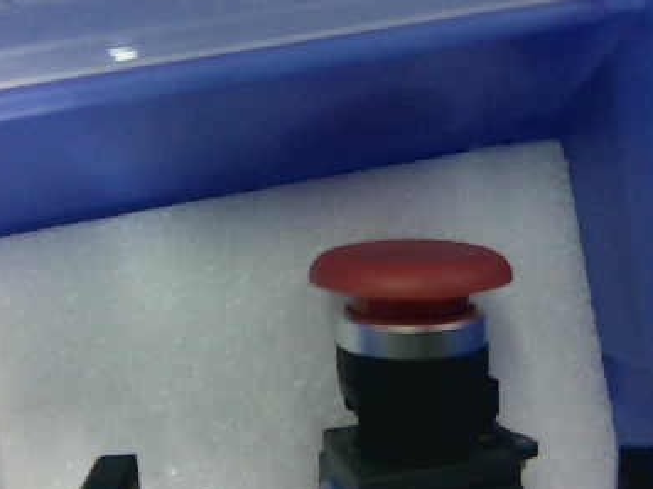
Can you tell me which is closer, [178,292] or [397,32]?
[397,32]

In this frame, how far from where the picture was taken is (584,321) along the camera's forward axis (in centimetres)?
18.1

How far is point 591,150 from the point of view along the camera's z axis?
16.8 cm

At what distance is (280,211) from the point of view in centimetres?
16.8

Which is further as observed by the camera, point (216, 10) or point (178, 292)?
point (178, 292)

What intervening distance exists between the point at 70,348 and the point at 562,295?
0.108 m

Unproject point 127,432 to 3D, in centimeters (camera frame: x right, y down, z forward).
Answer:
(-4.1, 3.9, 16.3)

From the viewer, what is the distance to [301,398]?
0.558 ft

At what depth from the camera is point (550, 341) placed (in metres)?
0.180

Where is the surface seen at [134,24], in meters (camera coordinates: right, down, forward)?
(-0.032, -0.037, 0.128)

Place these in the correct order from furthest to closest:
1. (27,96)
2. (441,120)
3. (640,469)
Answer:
(441,120)
(640,469)
(27,96)

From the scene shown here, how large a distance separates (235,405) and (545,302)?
7.3 cm

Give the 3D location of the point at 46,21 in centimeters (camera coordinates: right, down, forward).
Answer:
(-4.7, -3.7, 12.8)

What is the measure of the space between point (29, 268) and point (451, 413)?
88 mm

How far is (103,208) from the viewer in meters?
0.158

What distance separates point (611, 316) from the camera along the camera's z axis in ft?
0.575

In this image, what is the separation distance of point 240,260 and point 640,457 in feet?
0.278

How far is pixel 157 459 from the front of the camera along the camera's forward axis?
16.5cm

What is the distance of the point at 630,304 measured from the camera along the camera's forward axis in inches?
6.59

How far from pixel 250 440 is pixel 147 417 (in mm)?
22

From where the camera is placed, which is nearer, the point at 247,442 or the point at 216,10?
the point at 216,10

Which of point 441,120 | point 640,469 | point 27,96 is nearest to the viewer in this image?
point 27,96

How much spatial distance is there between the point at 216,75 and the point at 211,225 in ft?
0.149
